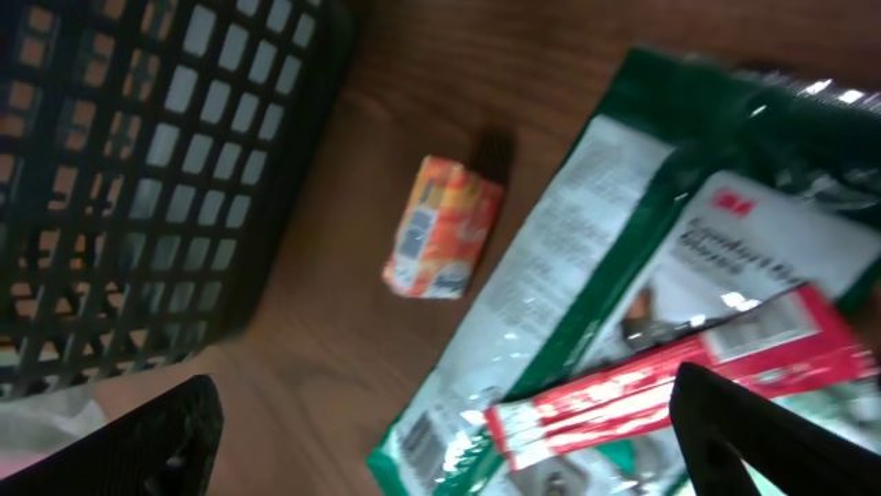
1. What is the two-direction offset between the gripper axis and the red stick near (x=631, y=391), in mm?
The alignment correction needed for the red stick near (x=631, y=391) in the gripper frame is 82 mm to the right and 63 mm down.
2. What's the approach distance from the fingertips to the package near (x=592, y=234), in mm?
In the gripper's forward direction, the gap from the tips to the package near (x=592, y=234) measures 132 mm.
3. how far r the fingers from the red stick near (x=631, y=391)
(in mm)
The Euclidean distance from the gripper fingertips to the red stick near (x=631, y=391) is 128 mm.
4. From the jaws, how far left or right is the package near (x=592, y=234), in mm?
Seen from the wrist camera, the package near (x=592, y=234) is offset from the fingertips by 76 mm to the right.
